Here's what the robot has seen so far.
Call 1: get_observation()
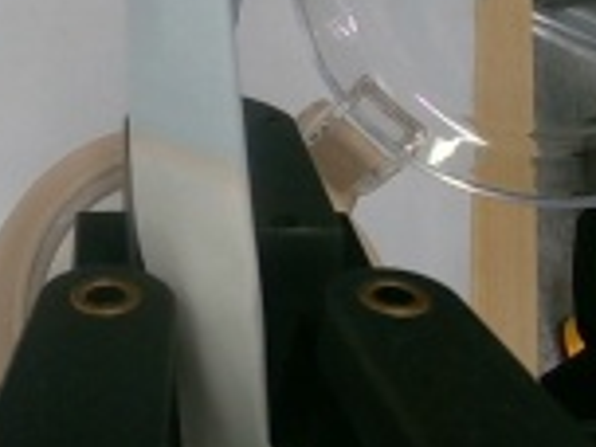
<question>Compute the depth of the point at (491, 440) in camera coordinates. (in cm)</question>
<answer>6.5 centimetres</answer>
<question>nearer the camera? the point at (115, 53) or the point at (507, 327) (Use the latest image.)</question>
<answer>the point at (115, 53)</answer>
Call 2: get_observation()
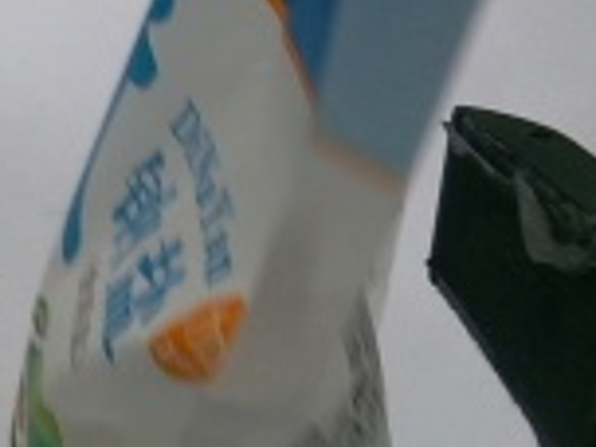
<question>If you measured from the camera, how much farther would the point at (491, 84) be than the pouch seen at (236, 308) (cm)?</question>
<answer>27.9 centimetres</answer>
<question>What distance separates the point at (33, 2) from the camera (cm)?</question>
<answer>30.8 centimetres</answer>
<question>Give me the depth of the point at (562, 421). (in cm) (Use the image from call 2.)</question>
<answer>9.1 centimetres</answer>
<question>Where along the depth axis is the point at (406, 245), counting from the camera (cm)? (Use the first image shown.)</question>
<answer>30.2 centimetres</answer>
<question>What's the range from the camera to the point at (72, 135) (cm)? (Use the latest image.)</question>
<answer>26.4 centimetres</answer>
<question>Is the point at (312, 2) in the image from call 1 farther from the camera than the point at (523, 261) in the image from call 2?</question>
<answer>yep</answer>
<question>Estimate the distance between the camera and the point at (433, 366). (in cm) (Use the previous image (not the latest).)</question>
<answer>7.3 centimetres</answer>
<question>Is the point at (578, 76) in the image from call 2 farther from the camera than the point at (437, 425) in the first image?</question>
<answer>yep</answer>
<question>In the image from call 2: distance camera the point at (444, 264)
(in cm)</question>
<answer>11.3 centimetres</answer>
